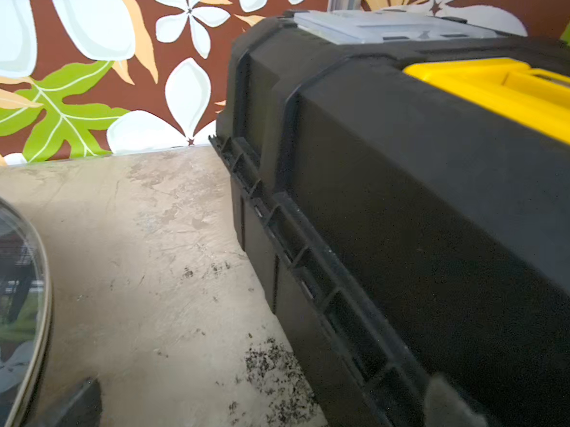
**Question:** What's the sideways correction so the jaws line up with the black toolbox at (500, 221)? (Unit: cm)
**Answer:** 5.9 cm right

**Question:** How far does the arm still need to advance before the fingertips are even with the black toolbox at (500, 221)? (Unit: cm)
**Answer:** 0.9 cm

**Question:** Determine the vertical component, in the gripper camera image, of the black toolbox at (500, 221)'s offset from the gripper's pointing line. (Unit: cm)
**Answer:** 4.9 cm up

